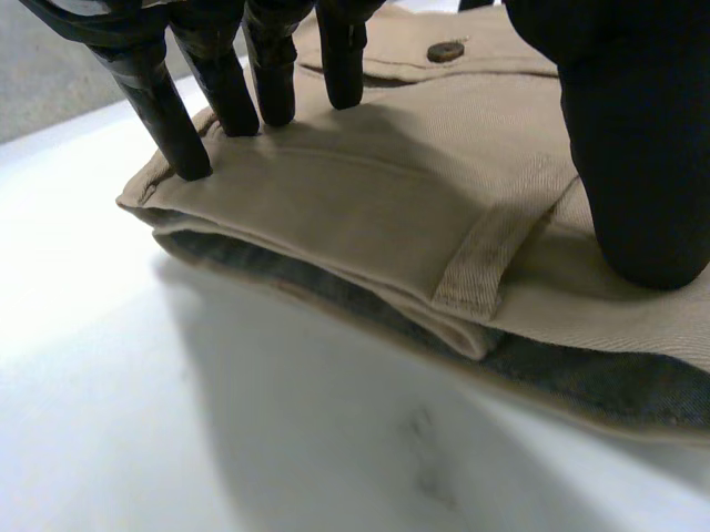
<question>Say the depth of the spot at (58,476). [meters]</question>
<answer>0.229 m or so.</answer>
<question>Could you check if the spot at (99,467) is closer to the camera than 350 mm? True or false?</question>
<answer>true</answer>
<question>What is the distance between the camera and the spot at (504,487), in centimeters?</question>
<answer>Close to 19.7 cm.</answer>
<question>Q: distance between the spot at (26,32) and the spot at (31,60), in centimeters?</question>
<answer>They're about 3.0 cm apart.</answer>
